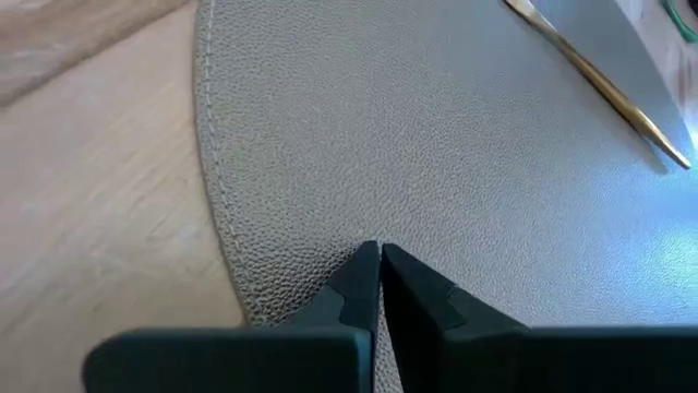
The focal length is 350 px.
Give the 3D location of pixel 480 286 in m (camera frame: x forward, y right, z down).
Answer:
(0.132, 0.048, 0.032)

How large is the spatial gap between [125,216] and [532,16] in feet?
0.744

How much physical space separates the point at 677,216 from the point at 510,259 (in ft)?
0.583

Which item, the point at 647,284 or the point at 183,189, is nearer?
the point at 183,189

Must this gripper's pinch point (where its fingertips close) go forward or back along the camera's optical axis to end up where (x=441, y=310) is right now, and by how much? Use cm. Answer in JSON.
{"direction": "back", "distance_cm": 4.5}

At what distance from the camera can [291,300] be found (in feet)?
0.320

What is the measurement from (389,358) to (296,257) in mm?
41

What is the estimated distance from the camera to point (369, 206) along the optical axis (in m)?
0.117

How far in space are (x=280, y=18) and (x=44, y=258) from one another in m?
0.096

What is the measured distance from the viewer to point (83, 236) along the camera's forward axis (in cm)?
8.1

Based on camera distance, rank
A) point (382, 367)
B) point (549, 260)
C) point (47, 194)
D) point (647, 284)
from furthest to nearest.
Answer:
point (647, 284) → point (549, 260) → point (382, 367) → point (47, 194)

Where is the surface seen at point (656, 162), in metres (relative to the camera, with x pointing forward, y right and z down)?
(0.242, 0.210, -0.026)

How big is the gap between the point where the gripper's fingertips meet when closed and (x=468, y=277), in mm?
40

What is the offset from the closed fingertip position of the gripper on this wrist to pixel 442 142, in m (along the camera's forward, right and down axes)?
(0.032, 0.026, -0.042)

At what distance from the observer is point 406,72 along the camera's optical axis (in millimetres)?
141

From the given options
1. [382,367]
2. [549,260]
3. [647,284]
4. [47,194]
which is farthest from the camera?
[647,284]

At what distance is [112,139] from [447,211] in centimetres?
10.8

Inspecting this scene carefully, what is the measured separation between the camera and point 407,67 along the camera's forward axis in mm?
142

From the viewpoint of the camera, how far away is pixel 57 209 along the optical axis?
3.14 inches

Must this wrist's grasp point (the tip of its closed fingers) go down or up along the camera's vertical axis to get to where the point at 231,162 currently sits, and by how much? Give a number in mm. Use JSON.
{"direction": "up", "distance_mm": 30}

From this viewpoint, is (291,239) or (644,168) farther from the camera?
(644,168)

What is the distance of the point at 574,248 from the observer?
16.7 cm

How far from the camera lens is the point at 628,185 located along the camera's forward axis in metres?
0.212

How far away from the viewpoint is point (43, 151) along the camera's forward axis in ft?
0.264

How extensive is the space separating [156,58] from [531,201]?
0.156 meters

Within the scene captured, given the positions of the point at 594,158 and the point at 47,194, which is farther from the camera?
the point at 594,158

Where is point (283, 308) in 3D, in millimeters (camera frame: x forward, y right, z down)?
(96, -19, 29)
